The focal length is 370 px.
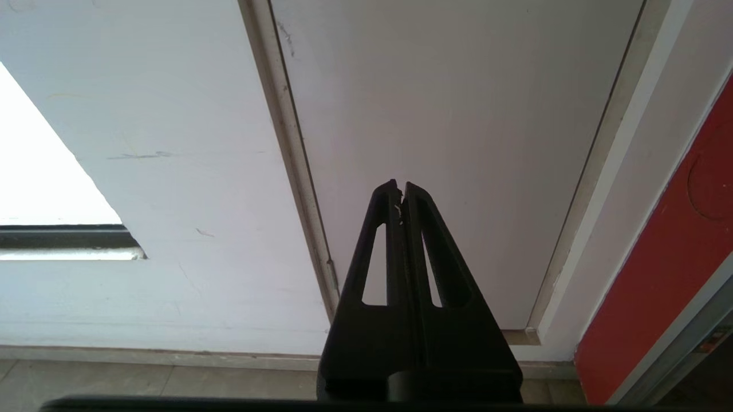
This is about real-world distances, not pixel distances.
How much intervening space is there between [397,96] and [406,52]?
7.0 centimetres

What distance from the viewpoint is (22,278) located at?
39.46 inches

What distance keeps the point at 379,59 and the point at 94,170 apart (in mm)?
586

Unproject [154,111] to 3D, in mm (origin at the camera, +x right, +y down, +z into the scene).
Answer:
(-355, -163, 621)

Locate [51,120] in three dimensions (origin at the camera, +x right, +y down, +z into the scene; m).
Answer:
(-0.550, -0.155, 0.646)

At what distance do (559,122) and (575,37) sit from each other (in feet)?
0.44

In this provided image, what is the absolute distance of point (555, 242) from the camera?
79.3 cm

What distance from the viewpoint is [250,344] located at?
3.701 feet

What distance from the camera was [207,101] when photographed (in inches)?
23.72

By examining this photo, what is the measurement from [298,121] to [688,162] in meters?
0.63

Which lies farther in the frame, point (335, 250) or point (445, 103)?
point (335, 250)

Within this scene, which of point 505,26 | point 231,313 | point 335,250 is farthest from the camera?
point 231,313

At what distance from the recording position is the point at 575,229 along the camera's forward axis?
75.9cm

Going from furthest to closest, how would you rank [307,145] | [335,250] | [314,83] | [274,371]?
[274,371], [335,250], [307,145], [314,83]

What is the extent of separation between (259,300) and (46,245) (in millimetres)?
557

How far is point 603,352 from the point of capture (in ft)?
2.76

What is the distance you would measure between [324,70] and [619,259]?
0.69 m

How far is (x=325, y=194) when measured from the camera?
0.76 metres

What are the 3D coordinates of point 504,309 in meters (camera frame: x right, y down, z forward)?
(0.358, 0.262, 0.966)

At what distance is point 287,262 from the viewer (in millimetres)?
859

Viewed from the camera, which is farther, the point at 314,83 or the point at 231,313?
the point at 231,313

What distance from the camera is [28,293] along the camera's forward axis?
1.05m

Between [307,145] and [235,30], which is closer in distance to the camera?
[235,30]
